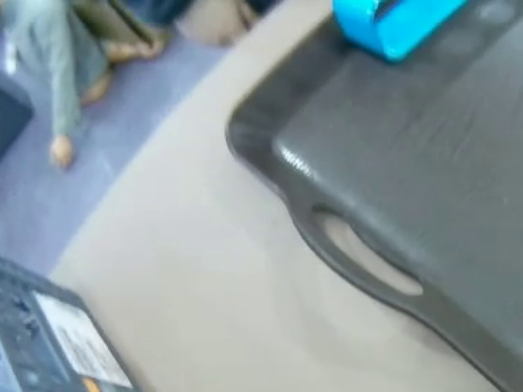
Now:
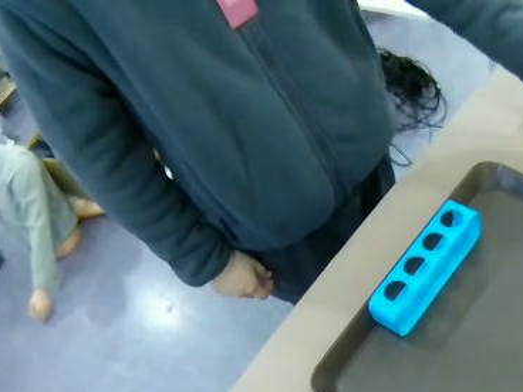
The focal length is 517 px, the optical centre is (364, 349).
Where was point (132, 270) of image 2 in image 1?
[159, 107]
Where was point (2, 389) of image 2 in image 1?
[18, 243]
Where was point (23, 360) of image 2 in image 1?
[41, 210]
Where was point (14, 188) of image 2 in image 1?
[36, 30]
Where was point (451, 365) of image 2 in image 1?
[470, 106]
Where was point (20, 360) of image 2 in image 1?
[38, 211]
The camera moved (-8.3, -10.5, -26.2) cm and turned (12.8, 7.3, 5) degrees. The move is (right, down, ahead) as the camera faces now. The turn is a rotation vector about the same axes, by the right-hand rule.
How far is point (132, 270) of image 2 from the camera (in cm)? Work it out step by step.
Match in image 1: (159, 107)
Lens distortion: too large to triangulate
Depth: about 198.5 cm
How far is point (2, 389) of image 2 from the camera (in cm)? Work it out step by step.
Match in image 1: (18, 243)
Lens distortion: too large to triangulate
Depth: about 194.3 cm
